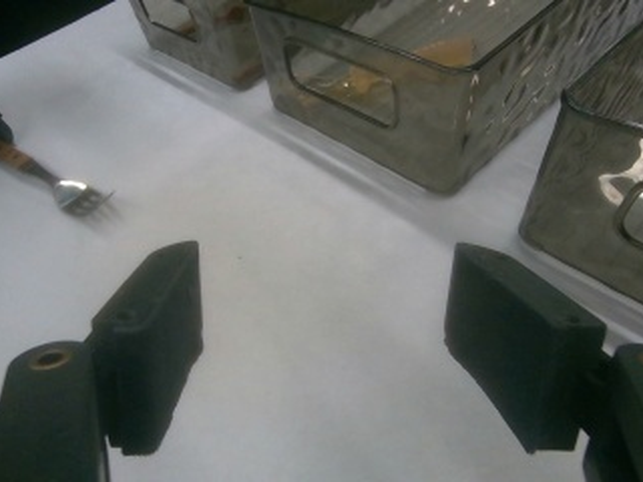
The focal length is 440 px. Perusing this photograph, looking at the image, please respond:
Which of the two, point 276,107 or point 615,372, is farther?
point 276,107

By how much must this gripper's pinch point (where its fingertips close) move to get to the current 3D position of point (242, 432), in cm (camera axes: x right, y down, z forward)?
(-3.2, 7.3, 6.5)

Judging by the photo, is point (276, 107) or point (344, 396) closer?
point (344, 396)

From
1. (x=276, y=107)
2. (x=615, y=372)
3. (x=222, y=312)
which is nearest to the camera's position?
(x=615, y=372)

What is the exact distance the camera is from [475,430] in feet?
0.557

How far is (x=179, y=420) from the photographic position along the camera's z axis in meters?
0.183

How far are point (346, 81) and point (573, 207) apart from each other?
17.6 centimetres

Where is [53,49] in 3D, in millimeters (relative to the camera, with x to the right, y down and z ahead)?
(-278, -199, 427)

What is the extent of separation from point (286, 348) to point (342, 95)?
0.608 feet

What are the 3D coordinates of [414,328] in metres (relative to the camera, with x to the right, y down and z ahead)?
(0.041, 0.039, 0.198)

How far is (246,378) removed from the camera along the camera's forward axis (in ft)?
0.629

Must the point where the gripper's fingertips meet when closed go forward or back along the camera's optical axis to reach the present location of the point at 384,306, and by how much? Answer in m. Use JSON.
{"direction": "forward", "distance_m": 0.094}

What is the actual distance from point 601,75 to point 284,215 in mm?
156

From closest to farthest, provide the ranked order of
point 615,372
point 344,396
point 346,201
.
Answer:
point 615,372
point 344,396
point 346,201

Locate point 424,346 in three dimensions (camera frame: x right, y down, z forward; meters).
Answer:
(0.044, 0.045, 0.192)

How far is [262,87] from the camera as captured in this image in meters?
0.332

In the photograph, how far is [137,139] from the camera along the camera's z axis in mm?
313

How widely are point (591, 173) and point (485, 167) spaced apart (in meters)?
0.088

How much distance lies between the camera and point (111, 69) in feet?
1.265

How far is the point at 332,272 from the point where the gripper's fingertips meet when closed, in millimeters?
109

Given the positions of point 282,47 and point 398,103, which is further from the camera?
point 282,47

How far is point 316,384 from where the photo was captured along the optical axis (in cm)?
18.7

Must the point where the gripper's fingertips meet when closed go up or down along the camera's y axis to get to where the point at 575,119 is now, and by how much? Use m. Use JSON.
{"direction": "up", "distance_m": 0.049}

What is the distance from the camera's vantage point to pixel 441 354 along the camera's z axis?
18.9 cm

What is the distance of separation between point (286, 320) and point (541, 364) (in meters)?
0.145

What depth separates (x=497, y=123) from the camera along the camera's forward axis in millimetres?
229

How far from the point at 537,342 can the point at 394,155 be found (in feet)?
0.596
